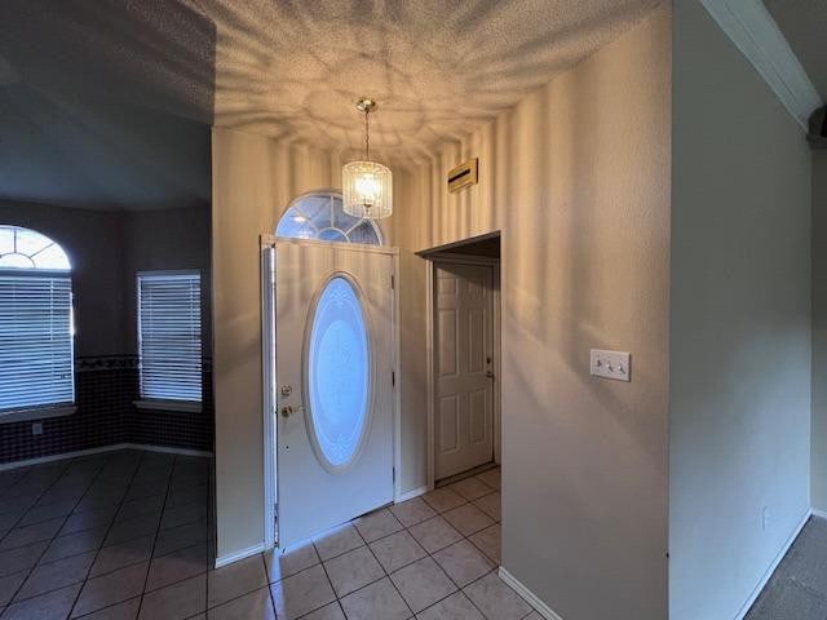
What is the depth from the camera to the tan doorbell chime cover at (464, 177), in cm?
219.3
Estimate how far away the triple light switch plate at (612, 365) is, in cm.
139.9
